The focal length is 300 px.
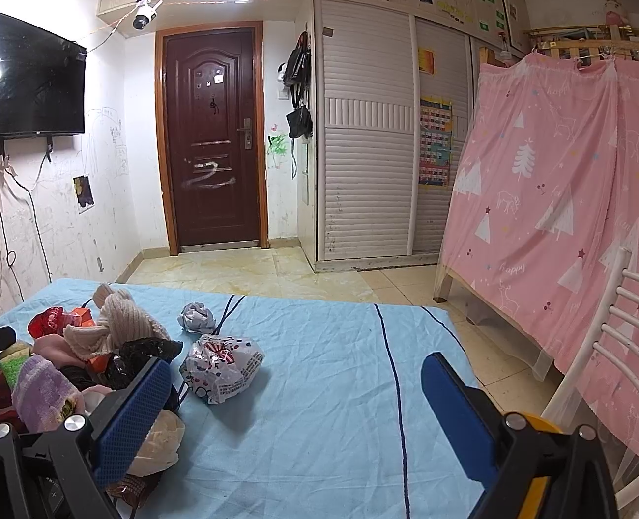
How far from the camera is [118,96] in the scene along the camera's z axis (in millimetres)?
1726

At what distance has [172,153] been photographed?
86.64 inches

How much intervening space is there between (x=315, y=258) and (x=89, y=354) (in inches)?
79.72

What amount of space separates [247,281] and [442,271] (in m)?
1.29

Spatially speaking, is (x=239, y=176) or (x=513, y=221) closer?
(x=513, y=221)

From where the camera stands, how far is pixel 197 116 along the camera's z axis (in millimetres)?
2150

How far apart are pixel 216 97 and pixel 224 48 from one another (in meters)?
0.46

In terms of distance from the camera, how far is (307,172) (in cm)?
209.6

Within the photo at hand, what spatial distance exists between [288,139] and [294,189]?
0.43 m

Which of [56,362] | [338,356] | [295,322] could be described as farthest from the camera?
[295,322]

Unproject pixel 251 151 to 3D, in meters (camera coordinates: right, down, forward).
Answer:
(-0.550, -0.906, 2.371)

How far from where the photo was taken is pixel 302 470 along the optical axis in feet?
0.49

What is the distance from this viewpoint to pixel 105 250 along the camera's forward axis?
1670 millimetres

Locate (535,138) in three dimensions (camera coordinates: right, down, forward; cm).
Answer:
(102.7, -57.7, 107.2)

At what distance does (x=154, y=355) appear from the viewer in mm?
171

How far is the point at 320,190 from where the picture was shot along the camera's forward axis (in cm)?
197.8

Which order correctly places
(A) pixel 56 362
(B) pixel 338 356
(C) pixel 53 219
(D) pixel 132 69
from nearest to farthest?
(A) pixel 56 362 → (B) pixel 338 356 → (C) pixel 53 219 → (D) pixel 132 69

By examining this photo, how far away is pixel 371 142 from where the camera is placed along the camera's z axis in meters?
1.93

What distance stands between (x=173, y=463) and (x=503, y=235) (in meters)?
1.53

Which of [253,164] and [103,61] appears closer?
[103,61]

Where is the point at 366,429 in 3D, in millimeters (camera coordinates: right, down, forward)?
(34, 116, 182)

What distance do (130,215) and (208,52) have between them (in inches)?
60.37

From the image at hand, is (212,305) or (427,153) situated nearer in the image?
(212,305)
